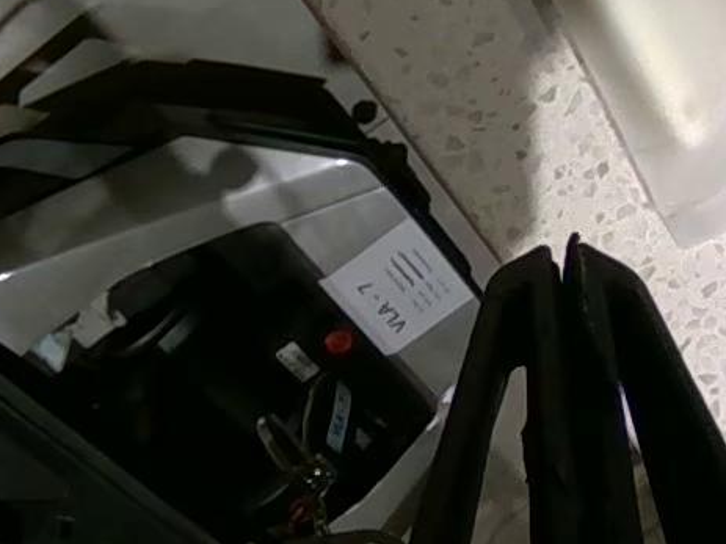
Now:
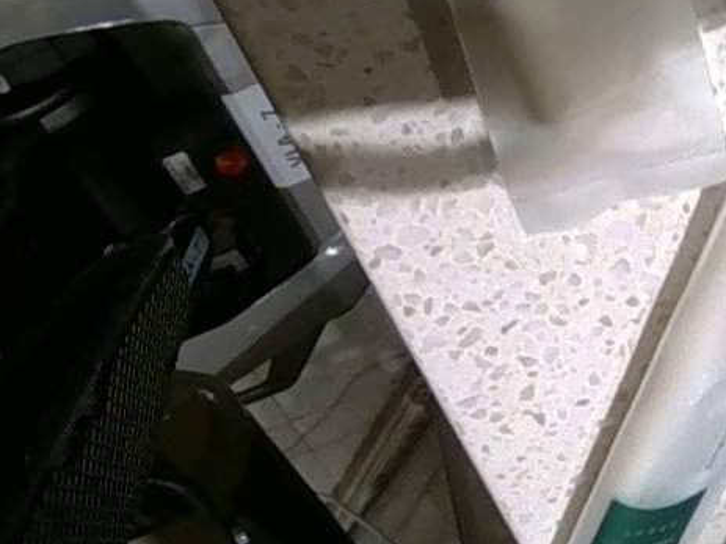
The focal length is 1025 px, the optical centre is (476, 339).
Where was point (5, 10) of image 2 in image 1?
[112, 249]
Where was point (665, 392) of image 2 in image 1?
out of view
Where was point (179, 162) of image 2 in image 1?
[291, 352]
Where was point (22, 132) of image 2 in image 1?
[143, 359]
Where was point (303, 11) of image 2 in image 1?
[452, 85]
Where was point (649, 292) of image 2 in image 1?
out of view
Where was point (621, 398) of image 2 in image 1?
out of view
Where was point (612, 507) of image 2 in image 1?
out of view
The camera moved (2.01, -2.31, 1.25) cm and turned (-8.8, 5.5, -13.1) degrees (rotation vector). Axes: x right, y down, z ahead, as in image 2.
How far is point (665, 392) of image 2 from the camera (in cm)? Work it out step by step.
Same point in image 1: out of view, so can't triangulate
Depth ~ 22.3 cm
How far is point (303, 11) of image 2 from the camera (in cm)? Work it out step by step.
Same point in image 1: (452, 85)
Lens distortion: small
With the camera's turn undone = (452, 85) rotated by (8.8, -5.5, 13.1) degrees = (430, -101)
Disparity in x = 430 - 303 = 127 px
Pixels from centre = 430 - 476 = -46 px
Depth = (focal length * move right - pixels from centre * move ahead) / disparity = (1025 * 2.01 - (-46) * 1.25) / 127 = (2060.25 - (-57.5)) / 127 = 2117.75 / 127 = 16.7 cm
